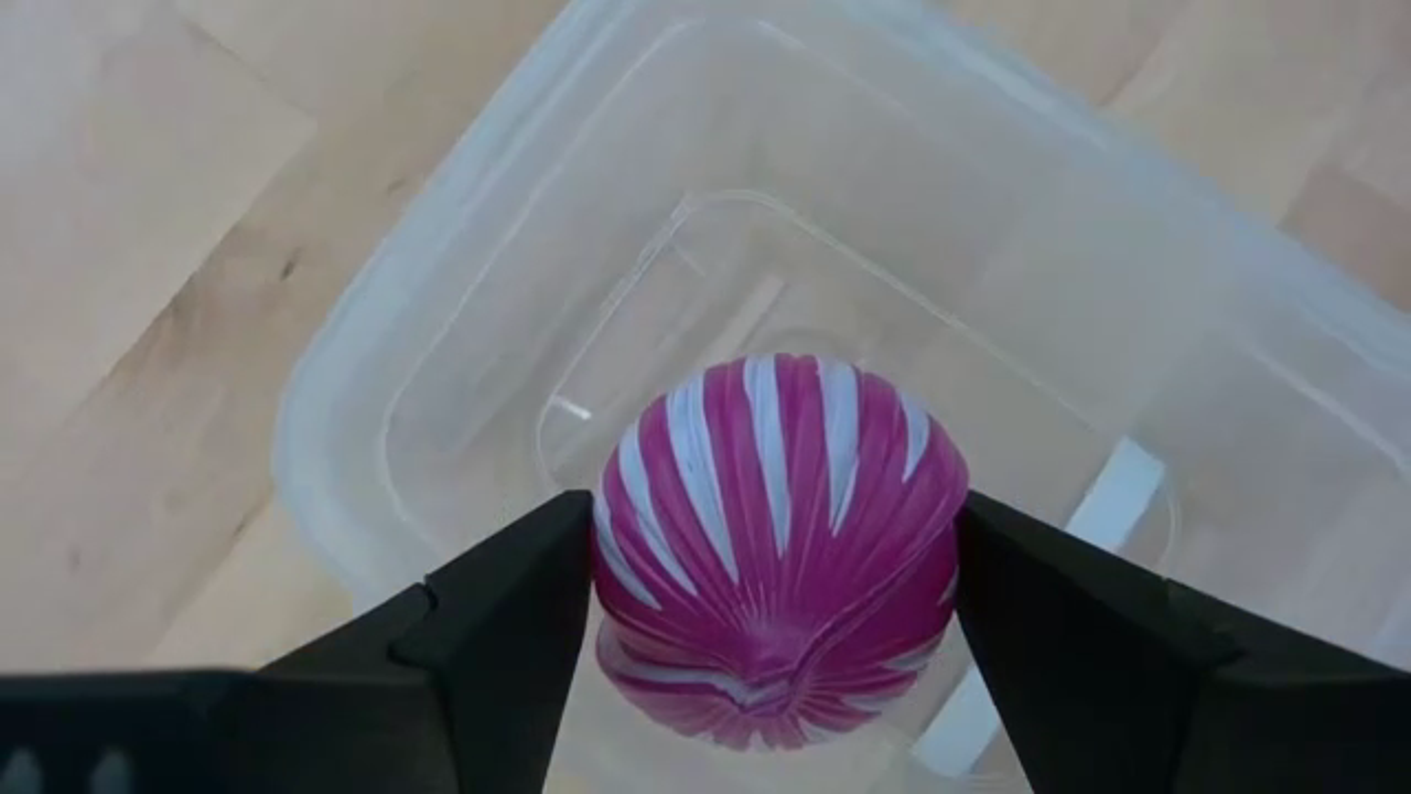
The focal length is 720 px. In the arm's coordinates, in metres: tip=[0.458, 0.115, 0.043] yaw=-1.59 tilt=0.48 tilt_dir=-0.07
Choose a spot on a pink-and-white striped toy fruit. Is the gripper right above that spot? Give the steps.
Pink-and-white striped toy fruit: at (781, 495)
Spot straight below the gripper: (777, 527)
Error right in the image ≈ -0.002 m
Error up in the image ≈ 0.005 m
Image right, in the arm's axes = (cos(yaw), sin(yaw)) = (cos(-1.59), sin(-1.59)) = (-0.019, -1.000)
Image up, in the arm's axes = (-sin(yaw), cos(yaw)) = (1.000, -0.019)
Move = error right * image right + error up * image up = -0.002 * (-0.019, -1.000) + 0.005 * (1.000, -0.019) = (0.005, 0.002) m
Target = tip + move = (0.458, 0.115) + (0.005, 0.002) = (0.463, 0.117) m
Distance to move = sqrt(0.005^2 + 0.002^2) = 0.005 m
Lined up (within 0.02 m)? 0.005 < 0.02, so yes
